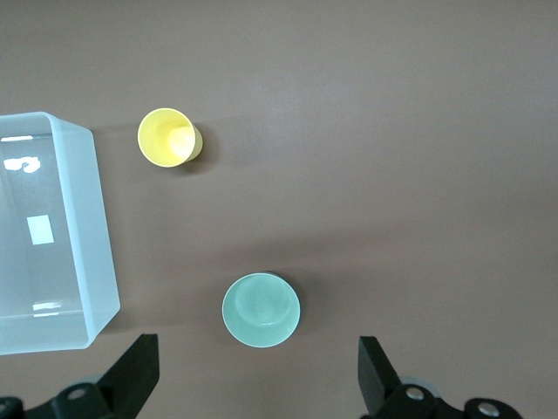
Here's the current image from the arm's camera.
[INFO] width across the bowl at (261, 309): 12.7 cm.
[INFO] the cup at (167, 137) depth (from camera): 52.4 cm.
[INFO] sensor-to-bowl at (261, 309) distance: 57.0 cm.
